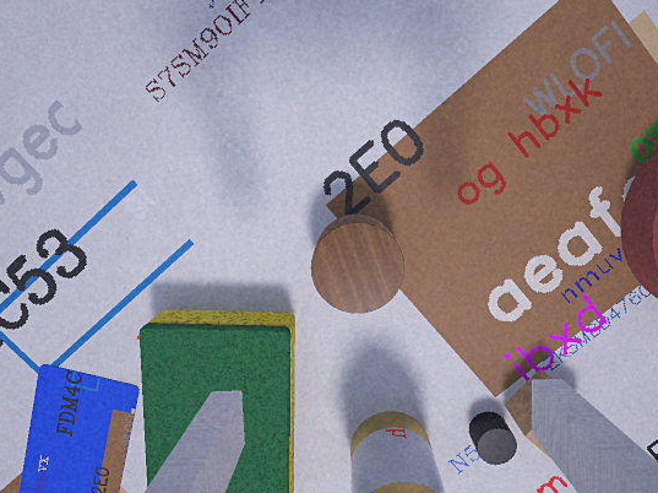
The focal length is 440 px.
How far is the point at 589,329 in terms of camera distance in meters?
0.229

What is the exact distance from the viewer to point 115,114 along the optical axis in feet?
0.711

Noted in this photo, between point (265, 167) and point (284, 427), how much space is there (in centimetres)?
12.8

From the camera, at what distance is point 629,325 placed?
228 mm

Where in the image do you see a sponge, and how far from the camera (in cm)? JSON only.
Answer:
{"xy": [226, 362], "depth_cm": 21.1}

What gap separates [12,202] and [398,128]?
0.650ft

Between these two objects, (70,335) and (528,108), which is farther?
(70,335)

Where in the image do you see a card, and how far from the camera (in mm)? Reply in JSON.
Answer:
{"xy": [77, 442], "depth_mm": 251}

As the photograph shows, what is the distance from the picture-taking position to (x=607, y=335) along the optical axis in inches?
9.04

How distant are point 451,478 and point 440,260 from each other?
0.127 m

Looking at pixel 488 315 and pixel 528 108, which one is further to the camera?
pixel 488 315

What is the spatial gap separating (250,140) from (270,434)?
5.71 inches

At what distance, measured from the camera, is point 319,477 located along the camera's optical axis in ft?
0.825

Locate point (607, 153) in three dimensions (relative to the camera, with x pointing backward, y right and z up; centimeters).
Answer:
(-21.2, 14.0, 4.7)

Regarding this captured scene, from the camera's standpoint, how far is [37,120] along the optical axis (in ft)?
0.718

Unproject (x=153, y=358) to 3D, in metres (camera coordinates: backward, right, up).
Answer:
(-0.212, -0.083, -0.053)

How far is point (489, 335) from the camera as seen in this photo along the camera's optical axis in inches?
9.13

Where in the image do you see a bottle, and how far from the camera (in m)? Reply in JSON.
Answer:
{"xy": [396, 475], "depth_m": 0.194}

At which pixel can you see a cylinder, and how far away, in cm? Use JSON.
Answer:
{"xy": [357, 264], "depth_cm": 19.5}

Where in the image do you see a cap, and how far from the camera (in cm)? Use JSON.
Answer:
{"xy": [493, 438], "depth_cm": 22.6}

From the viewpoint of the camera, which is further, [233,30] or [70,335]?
[70,335]

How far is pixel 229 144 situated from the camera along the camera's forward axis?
0.218 meters
